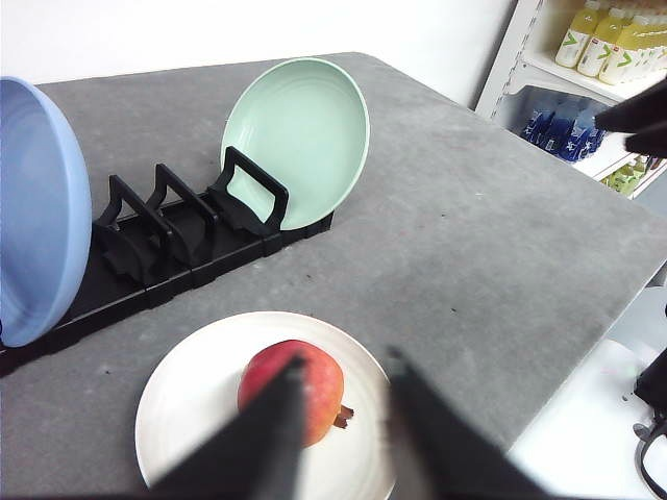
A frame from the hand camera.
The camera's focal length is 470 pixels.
> Report the depth value at the plate at (199, 396).
(1) 20.2cm
(2) 73.1cm
(3) 38.5cm
(4) 138.9cm
3
> From this vantage point, how far off is the pomegranate at (314, 380)?
(1) 1.1cm
(2) 4.9cm
(3) 2.3cm
(4) 10.4cm
4
> How far back from the lens is the point at (158, 49)?
(1) 46.3cm
(2) 24.9cm
(3) 86.0cm
(4) 13.4cm
3
